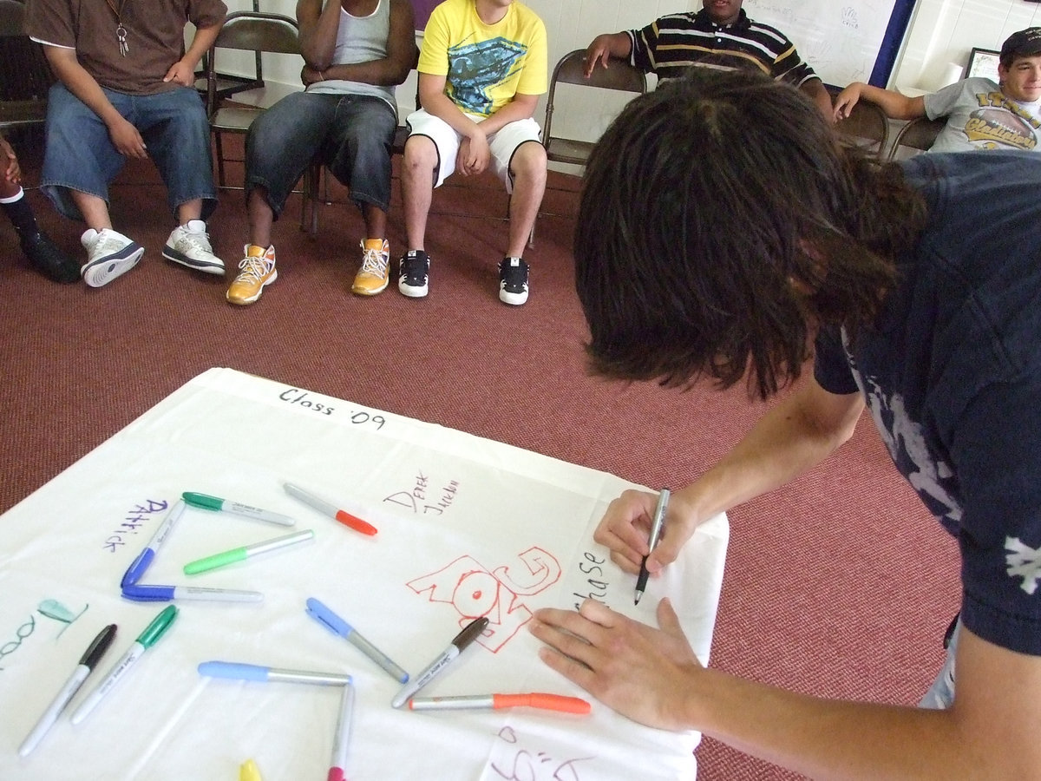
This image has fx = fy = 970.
Prompt: What's the depth of the blue marker cap @ (233, 671) in this frame?
Response: 77.1cm

Prompt: What's the depth of the orange marker @ (501, 703) in this frame?
Response: 77.7cm

Prompt: What's the depth of the green marker cap @ (215, 561) in this frame?
Response: 87.1cm

Prompt: What's the depth of point (196, 436) in this frame?
Response: 103.6cm

Prompt: What's the depth of point (625, 522) in this frame?
Response: 94.7cm

Prompt: What's the depth of point (972, 246) in this frame?
Response: 70.6cm

Prompt: what is distance of point (459, 546) to the camera
Response: 93.5cm

